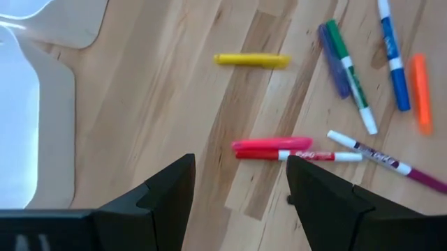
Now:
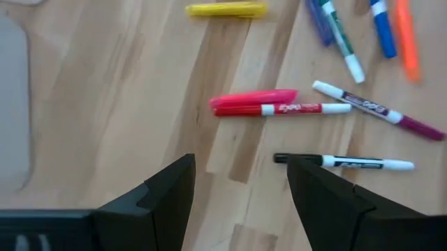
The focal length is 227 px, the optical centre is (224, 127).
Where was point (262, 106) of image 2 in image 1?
[279, 151]
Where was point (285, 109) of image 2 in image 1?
[300, 156]
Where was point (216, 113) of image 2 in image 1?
[236, 155]
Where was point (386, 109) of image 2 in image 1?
[396, 161]
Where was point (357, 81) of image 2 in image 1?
[370, 132]
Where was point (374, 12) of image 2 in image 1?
[391, 67]
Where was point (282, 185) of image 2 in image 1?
[293, 225]
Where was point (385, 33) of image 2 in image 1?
[400, 87]
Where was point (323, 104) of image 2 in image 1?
[336, 153]
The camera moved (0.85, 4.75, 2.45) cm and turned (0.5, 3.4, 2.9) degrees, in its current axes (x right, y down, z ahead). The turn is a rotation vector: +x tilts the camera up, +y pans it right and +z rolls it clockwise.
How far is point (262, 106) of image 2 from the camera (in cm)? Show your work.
Match in image 1: (279, 151)
Lens distortion: small
With the camera's turn undone = (279, 151) rotated by (-0.5, -3.4, -2.9) degrees = (266, 150)
Shift in y = 150 - 106 = 44 px
Pixels from centre = 150 - 127 = 23 px
Depth = (focal length * move down - pixels from centre * move ahead) / shift = (227 * 4.75 - 23 * 2.45) / 44 = (1078.25 - 56.35) / 44 = 1021.9 / 44 = 23.2 cm
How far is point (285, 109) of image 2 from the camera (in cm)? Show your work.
Match in image 1: (300, 156)
Lens distortion: small
With the camera's turn undone = (300, 156) rotated by (-0.5, -3.4, -2.9) degrees = (287, 154)
Shift in y = 154 - 109 = 45 px
Pixels from centre = 154 - 127 = 27 px
Depth = (focal length * move down - pixels from centre * move ahead) / shift = (227 * 4.75 - 27 * 2.45) / 45 = (1078.25 - 66.15) / 45 = 1012.1 / 45 = 22.5 cm
